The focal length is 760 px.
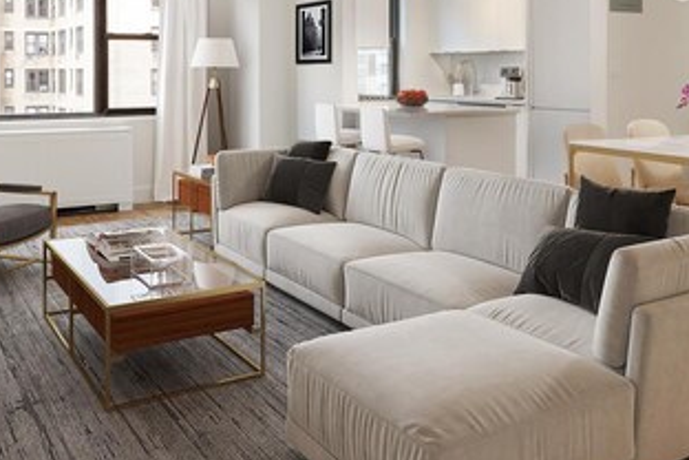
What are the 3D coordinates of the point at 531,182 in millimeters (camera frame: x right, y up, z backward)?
(808, 220, -3471)

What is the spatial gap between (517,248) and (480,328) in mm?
907

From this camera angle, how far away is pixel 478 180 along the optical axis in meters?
3.66

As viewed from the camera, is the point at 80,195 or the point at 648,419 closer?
the point at 648,419

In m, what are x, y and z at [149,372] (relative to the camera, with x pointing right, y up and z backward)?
(-0.82, -0.59, -3.21)

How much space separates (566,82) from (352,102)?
203cm

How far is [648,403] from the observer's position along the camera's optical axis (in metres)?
2.39

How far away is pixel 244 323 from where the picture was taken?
125 inches

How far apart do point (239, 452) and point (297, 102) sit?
492cm

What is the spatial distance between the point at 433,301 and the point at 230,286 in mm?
805

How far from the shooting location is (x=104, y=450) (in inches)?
101

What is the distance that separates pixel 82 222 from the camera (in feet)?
20.7

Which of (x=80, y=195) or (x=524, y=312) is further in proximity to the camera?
(x=80, y=195)

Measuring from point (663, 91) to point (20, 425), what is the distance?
20.5ft

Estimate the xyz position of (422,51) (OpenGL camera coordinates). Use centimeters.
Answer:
(88, 204, -869)

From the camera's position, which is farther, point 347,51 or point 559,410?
point 347,51

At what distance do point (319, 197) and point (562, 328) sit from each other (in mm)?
2166

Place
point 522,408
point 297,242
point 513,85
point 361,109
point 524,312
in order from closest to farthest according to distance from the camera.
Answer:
point 522,408
point 524,312
point 297,242
point 361,109
point 513,85

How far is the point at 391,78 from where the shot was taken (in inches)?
331

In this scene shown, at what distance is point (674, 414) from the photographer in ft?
8.17

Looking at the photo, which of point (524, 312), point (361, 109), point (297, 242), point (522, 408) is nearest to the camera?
point (522, 408)

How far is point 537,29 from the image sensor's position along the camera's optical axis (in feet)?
24.2

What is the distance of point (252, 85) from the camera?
7037 mm
